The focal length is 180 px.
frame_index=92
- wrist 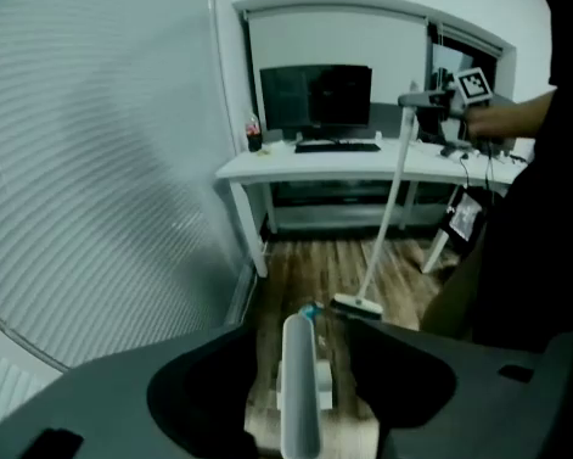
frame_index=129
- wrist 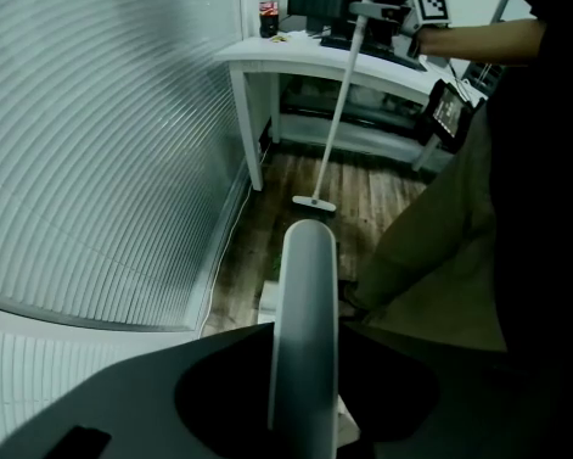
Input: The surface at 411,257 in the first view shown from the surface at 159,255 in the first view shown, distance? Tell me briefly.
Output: Around 150.9 centimetres.
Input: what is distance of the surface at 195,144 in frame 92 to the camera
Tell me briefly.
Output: Around 67.9 centimetres.
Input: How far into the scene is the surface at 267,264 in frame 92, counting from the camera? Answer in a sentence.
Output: The depth is 129.6 centimetres.
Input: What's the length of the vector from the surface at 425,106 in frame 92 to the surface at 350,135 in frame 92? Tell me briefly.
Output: Straight line: 89.0 centimetres.
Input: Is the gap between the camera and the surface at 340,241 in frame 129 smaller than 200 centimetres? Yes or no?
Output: Yes.
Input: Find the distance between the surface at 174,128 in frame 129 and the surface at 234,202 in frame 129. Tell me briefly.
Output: Roughly 56.5 centimetres.
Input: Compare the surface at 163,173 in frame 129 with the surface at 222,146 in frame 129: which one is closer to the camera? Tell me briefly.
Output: Should be the surface at 163,173 in frame 129.
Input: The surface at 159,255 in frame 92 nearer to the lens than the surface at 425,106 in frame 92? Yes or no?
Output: No.
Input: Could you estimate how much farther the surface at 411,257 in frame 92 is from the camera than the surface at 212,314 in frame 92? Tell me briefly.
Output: By about 41.7 centimetres.
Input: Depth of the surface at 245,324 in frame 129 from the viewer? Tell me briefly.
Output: 75.6 centimetres or so.
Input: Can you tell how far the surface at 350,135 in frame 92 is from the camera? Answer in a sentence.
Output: It's 107.4 centimetres away.
